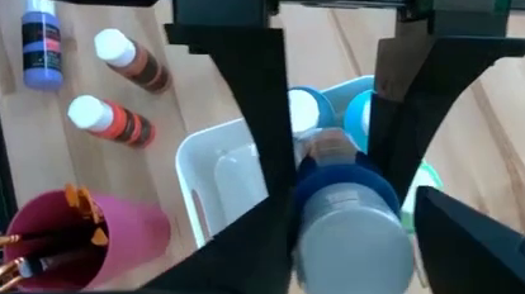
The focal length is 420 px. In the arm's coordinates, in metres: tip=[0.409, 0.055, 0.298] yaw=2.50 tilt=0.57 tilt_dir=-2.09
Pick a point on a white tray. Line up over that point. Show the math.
White tray: pixel (220, 166)
Where the gripper would land: (365, 207)
Gap right in the picture ≈ -0.141 m
Gap up in the picture ≈ 0.051 m
Picture right, in the arm's axes = (cos(yaw), sin(yaw)) = (cos(2.50), sin(2.50)) = (-0.801, 0.598)
Picture up, in the arm's axes = (-sin(yaw), cos(yaw)) = (-0.598, -0.801)
Move = gap right × picture right + gap up × picture up = -0.141 × (-0.801, 0.598) + 0.051 × (-0.598, -0.801) = (0.082, -0.125) m
New position = tip + move = (0.409, 0.055) + (0.082, -0.125) = (0.491, -0.070) m
Distance to move = √(0.082² + (-0.125)²) = 0.149 m
Lined up before the move (within 0.02 m)? 0.149 ≥ 0.02, so no
